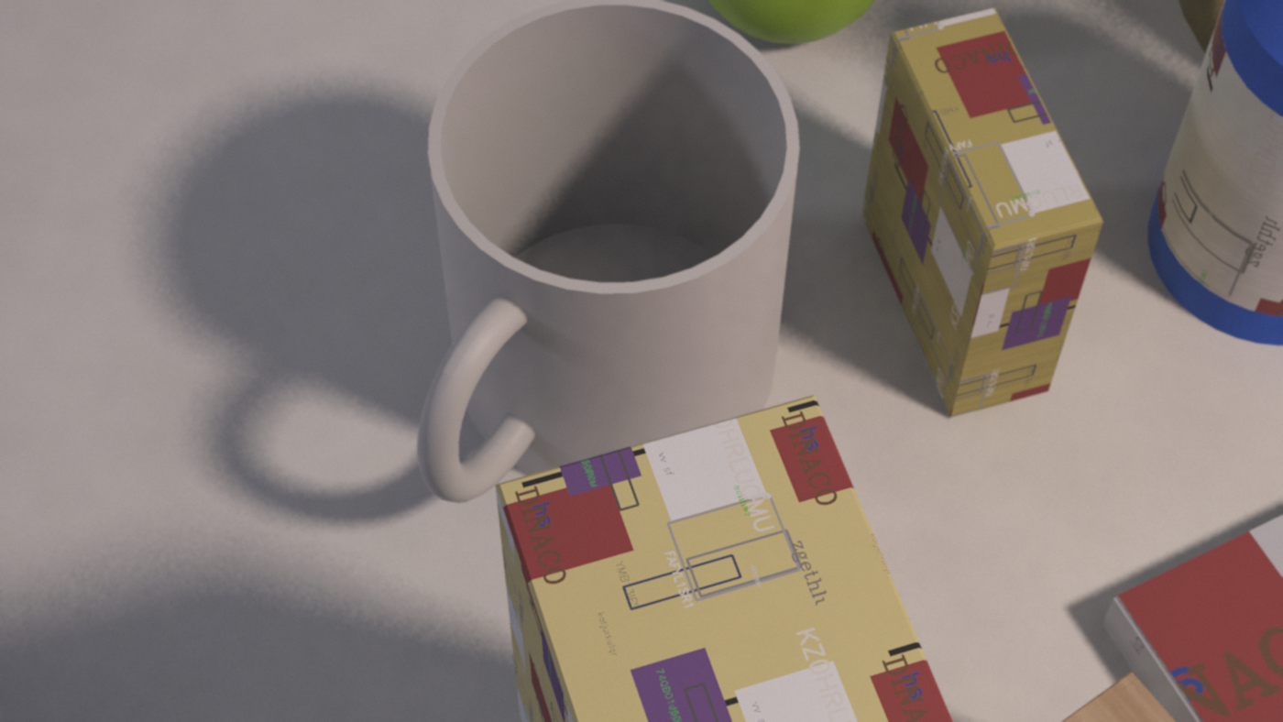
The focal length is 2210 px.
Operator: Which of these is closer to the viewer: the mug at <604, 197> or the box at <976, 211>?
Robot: the box
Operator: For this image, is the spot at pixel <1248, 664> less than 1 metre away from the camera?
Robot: yes
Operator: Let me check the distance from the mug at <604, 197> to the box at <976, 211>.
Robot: approx. 0.125 metres
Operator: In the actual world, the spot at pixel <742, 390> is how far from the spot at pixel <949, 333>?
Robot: approx. 0.059 metres
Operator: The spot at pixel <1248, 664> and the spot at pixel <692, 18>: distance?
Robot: approx. 0.213 metres
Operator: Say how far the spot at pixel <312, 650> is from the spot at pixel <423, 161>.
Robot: approx. 0.158 metres
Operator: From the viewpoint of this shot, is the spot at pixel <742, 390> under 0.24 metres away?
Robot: no
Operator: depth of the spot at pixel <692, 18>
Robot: approx. 0.552 metres
